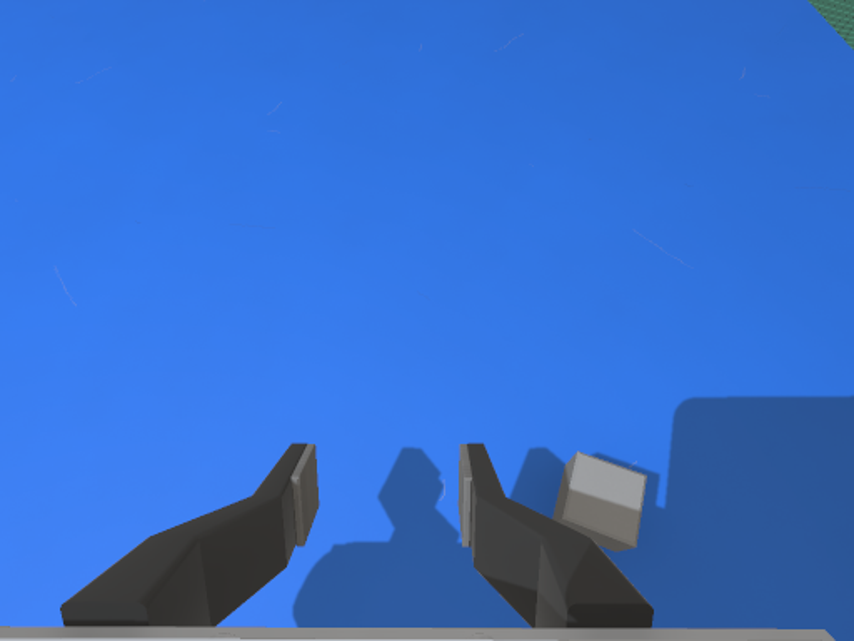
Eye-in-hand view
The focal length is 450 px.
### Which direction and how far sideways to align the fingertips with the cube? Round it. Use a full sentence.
The sideways correction needed to align the end effector with the cube is 6 cm right.

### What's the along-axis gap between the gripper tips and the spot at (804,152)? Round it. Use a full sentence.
The approach depth from the fingertips to the spot at (804,152) is about 12 cm.

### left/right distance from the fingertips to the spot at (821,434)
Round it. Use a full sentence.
Relative to the jaws, the side-to-side position of the spot at (821,434) is 14 cm right.

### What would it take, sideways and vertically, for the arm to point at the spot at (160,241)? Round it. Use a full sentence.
The lateral and vertical move bringing the gripper in line with the spot at (160,241) is 11 cm left and 5 cm up.

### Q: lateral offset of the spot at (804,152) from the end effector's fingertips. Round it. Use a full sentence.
The sideways correction needed to align the end effector with the spot at (804,152) is 19 cm right.

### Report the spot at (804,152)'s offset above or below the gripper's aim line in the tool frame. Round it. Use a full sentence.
On the wrist cam picture, the spot at (804,152) is away from where the fingers aim, vertically, by 9 cm up.

